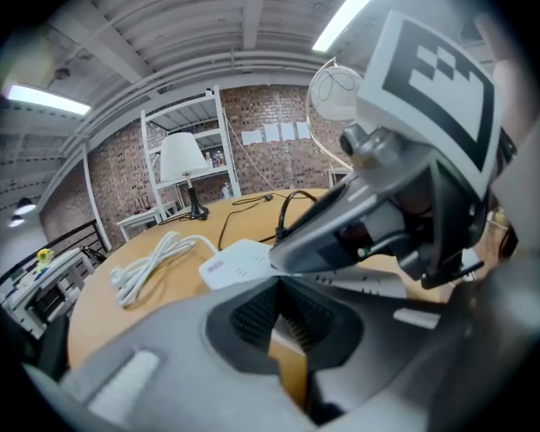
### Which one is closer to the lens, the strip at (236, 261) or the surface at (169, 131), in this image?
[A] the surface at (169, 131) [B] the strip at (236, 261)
[B] the strip at (236, 261)

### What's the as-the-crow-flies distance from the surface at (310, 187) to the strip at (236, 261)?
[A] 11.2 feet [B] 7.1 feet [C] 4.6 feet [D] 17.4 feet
[B] 7.1 feet

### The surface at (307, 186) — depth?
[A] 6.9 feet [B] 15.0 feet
[A] 6.9 feet

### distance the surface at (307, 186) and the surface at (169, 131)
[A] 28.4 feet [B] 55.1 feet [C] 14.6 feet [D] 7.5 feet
[D] 7.5 feet

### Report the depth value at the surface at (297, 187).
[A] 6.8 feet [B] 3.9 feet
[A] 6.8 feet

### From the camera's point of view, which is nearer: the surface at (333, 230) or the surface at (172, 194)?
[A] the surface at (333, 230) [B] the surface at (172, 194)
[A] the surface at (333, 230)

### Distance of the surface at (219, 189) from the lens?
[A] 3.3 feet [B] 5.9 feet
[B] 5.9 feet

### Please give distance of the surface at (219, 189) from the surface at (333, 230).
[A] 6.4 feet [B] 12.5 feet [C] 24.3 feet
[A] 6.4 feet

